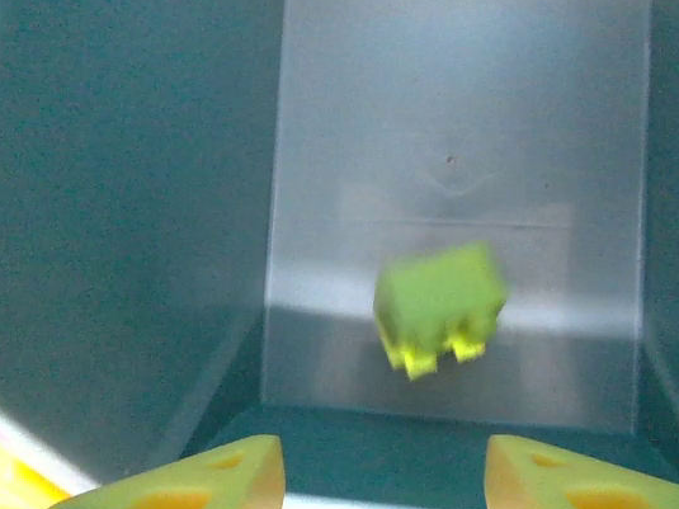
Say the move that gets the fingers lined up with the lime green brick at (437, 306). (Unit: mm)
Right: 16 millimeters and up: 1 millimeter.
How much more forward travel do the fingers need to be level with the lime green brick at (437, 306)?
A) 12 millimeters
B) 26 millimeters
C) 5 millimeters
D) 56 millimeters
D
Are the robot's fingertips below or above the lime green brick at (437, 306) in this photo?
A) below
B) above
A
